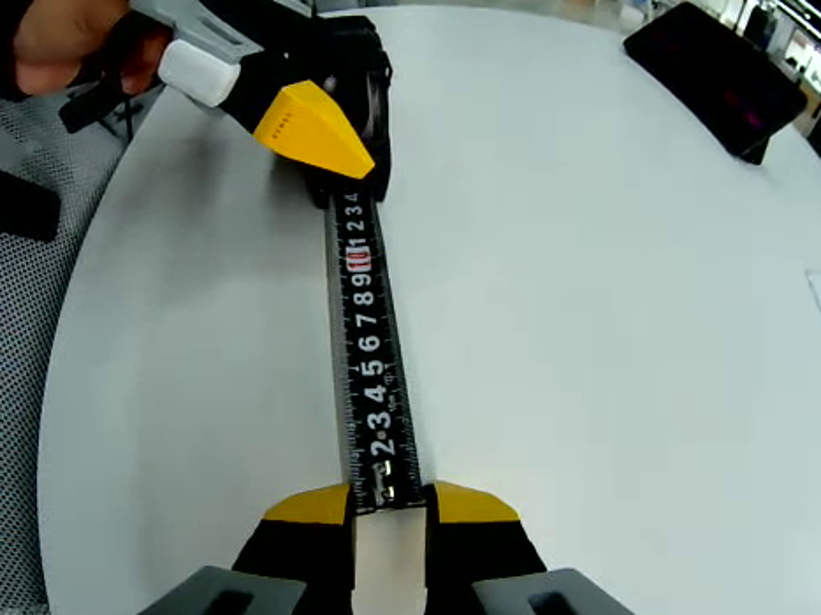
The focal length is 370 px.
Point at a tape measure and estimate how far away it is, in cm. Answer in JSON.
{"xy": [384, 475], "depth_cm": 10.6}
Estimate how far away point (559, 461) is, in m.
0.125
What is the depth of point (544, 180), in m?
0.203
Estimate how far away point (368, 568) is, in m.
0.108
